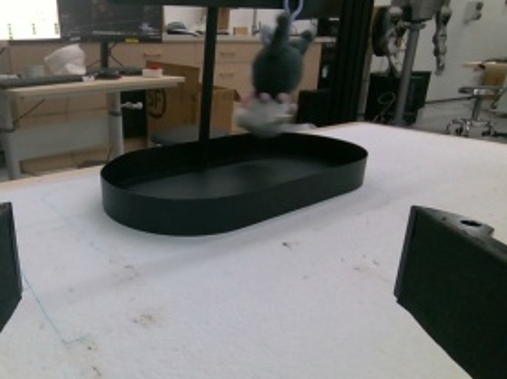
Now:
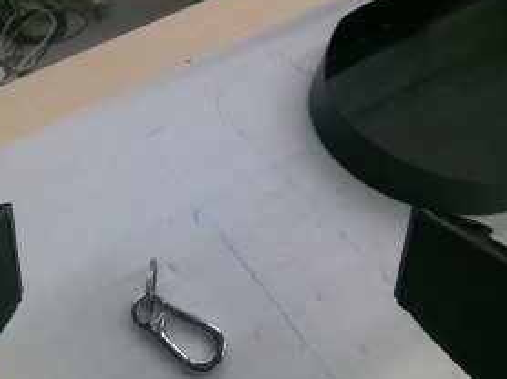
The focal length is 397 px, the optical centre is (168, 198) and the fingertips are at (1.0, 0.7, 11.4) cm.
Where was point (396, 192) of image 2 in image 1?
[140, 225]
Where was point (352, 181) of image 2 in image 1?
[114, 224]
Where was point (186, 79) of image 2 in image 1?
[31, 187]
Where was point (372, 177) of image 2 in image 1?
[123, 215]
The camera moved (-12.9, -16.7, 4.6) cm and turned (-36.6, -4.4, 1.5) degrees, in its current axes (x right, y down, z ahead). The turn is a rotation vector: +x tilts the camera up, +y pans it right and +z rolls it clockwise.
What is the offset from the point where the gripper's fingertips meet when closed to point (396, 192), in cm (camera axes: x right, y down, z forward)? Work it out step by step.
Same point in image 1: (140, 225)
Lens distortion: small
Corrected for the turn = (140, 225) rotated by (36.6, 4.4, -1.5) degrees = (166, -56)
Parallax in y = -56 − 192 = -248 px
Pixels from centre = -56 − 198 = -254 px
Depth = (focal length × move down − pixels from centre × move ahead) ÷ parallax = (397 × (-16.7) − (-254) × 4.6) ÷ (-248) = (-6629.9 − (-1168.4)) ÷ (-248) = -5461.5 ÷ (-248) = 22.0 cm
Right of the camera ≈ 12.8 cm
Down from the camera ≈ -0.4 cm
From the fingertips = (right, down, depth) − fingertips = (12.8, -0.4, 22.0) − (1.0, 0.7, 11.4) = (11.8, -1.1, 10.6) cm
Between the fingers? no
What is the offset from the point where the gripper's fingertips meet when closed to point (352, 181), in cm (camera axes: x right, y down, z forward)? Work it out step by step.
Same point in image 1: (114, 224)
Lens distortion: small
Corrected for the turn = (114, 224) rotated by (36.6, 4.4, -1.5) degrees = (136, -56)
Parallax in y = -56 − 181 = -237 px
Pixels from centre = -56 − 198 = -254 px
Depth = (focal length × move down − pixels from centre × move ahead) ÷ parallax = (397 × (-16.7) − (-254) × 4.6) ÷ (-237) = (-6629.9 − (-1168.4)) ÷ (-237) = -5461.5 ÷ (-237) = 23.0 cm
Right of the camera = (x − centre x) × depth ÷ focal length = (352 − 168) × 23.0 ÷ 397 = 10.7 cm
Down from the camera = (y − centre y) × depth ÷ focal length = (181 − 198) × 23.0 ÷ 397 = -1.0 cm
From the fingertips = (right, down, depth) − fingertips = (10.7, -1.0, 23.0) − (1.0, 0.7, 11.4) = (9.7, -1.7, 11.6) cm
Between the fingers? no
